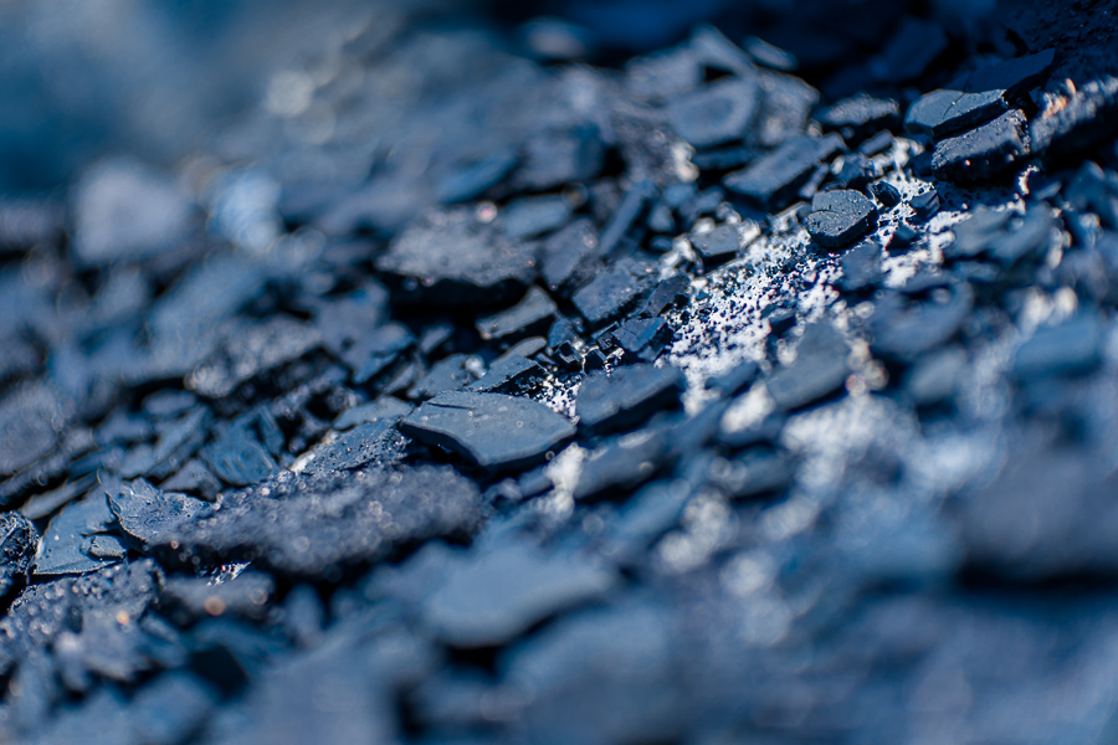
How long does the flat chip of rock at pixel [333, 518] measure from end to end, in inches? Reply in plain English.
Based on the photo, the length of the flat chip of rock at pixel [333, 518] is estimated at 1.6 in.
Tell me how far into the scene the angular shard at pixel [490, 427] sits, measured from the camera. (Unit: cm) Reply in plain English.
The angular shard at pixel [490, 427] has a depth from the camera of 10.5 cm.
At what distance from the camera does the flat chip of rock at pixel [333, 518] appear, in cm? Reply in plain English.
Relative to the camera, the flat chip of rock at pixel [333, 518] sits at a depth of 9.7 cm.
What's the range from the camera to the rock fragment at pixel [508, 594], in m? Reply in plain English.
Relative to the camera, the rock fragment at pixel [508, 594] sits at a depth of 0.082 m.
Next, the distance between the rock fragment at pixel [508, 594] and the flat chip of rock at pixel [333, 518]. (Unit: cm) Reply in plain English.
distance from the rock fragment at pixel [508, 594] to the flat chip of rock at pixel [333, 518] is roughly 2.7 cm
